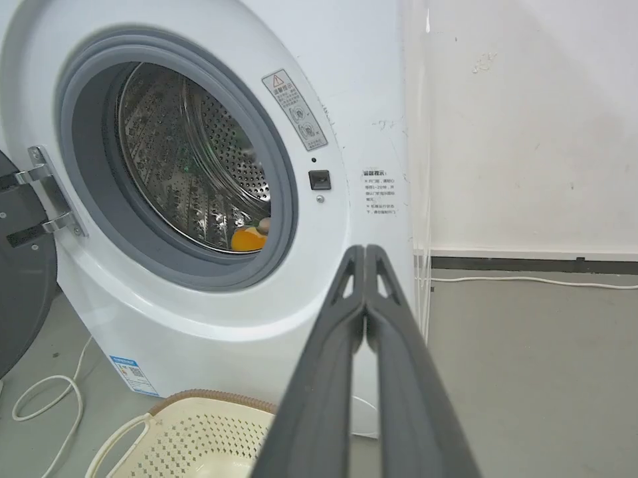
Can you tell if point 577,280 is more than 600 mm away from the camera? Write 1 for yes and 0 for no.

1

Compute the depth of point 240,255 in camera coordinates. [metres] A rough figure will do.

0.55 m

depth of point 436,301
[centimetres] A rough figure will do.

83 cm

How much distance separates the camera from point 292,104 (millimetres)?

322 mm

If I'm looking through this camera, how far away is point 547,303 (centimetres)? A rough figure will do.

74 cm

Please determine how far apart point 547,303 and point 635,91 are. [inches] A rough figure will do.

20 in

